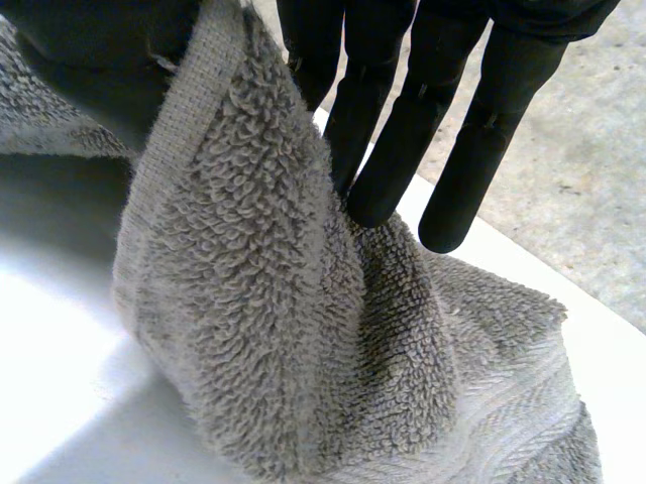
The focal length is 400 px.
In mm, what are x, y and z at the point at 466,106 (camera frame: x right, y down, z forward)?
(222, -200, 598)

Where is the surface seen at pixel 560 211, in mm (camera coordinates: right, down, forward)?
(356, -41, 582)

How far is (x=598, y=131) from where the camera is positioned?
53.7 cm

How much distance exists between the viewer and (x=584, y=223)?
1.879 feet

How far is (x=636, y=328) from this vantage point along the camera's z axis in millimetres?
576

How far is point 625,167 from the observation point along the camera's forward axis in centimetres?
53.5

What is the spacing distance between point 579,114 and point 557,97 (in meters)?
0.038

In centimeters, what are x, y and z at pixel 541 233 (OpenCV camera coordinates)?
(33.8, -0.8, 60.1)

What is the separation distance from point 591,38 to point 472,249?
0.313m

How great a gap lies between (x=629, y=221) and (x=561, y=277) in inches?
4.59

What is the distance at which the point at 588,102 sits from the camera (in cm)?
53.3

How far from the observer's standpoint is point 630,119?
519 millimetres

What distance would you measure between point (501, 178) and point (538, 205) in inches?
2.62

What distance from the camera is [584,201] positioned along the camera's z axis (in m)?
0.566

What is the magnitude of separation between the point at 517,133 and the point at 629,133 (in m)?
0.135

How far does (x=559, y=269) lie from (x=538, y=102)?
0.251 meters

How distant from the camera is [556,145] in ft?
1.846

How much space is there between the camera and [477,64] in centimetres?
57.2
